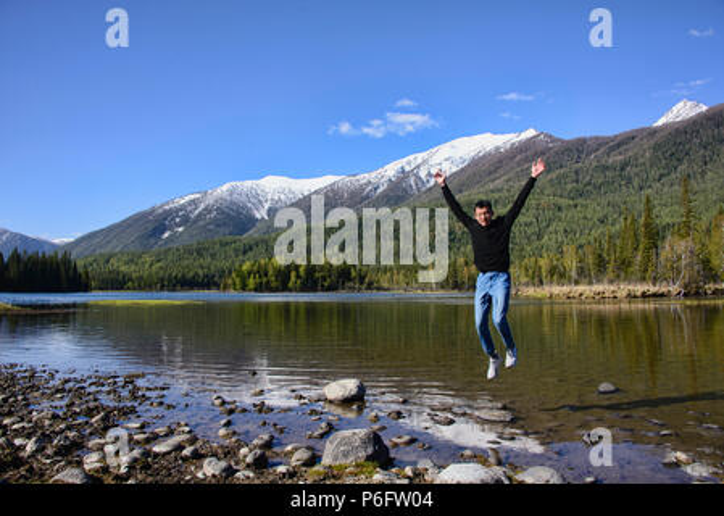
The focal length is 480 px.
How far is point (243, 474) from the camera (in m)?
7.992
